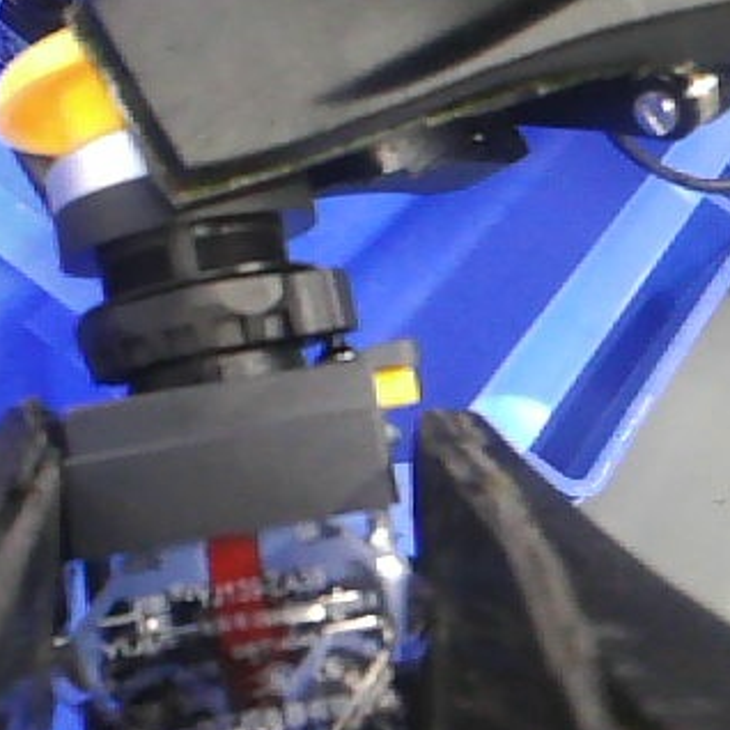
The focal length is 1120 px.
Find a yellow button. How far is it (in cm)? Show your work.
Location: (53, 104)
Edges: (23, 50), (73, 149)
Apparent size = √((73 - 23)² + (149 - 50)²) = 111 px
Actual size ≈ 1.1 cm
Distance = focal length × actual size / apparent size = 1120 × 1.1 / 111 = 11.1 cm
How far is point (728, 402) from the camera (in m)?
1.510
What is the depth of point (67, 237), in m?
0.117
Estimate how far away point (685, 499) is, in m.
1.400
